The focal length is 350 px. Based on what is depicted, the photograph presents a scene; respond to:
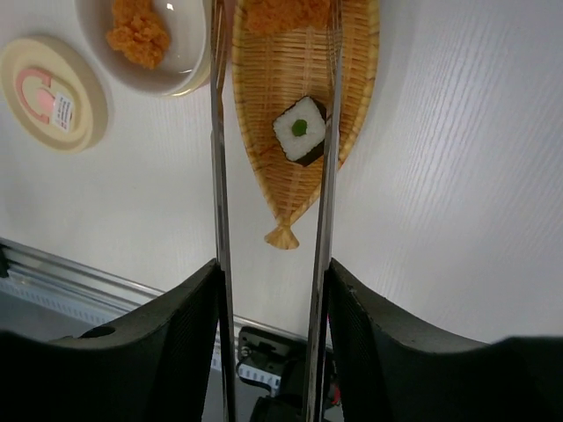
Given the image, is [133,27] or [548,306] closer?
[133,27]

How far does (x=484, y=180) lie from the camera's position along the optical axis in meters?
0.28

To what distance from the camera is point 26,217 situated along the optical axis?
483 mm

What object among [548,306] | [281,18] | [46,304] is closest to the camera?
[281,18]

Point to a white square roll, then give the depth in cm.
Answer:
[301, 129], 26.8 cm

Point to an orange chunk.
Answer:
(286, 10)

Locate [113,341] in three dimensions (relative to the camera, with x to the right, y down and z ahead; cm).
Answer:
(-3.0, 2.3, 6.1)

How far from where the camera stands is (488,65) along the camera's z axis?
240 millimetres

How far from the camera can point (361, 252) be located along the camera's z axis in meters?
0.35

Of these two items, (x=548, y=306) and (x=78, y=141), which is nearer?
(x=548, y=306)

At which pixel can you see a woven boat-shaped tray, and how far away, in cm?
[303, 79], 27.4 cm

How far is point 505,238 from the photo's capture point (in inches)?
11.75

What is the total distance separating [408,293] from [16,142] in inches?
19.24

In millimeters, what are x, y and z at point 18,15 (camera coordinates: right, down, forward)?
(-252, -190, 327)

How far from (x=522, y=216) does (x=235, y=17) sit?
0.28 m

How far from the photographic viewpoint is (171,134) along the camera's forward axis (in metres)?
0.34

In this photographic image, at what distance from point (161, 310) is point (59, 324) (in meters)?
0.66

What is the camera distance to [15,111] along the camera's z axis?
368 mm

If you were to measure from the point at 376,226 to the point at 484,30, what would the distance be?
17.5 centimetres

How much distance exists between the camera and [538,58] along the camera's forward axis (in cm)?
23.0
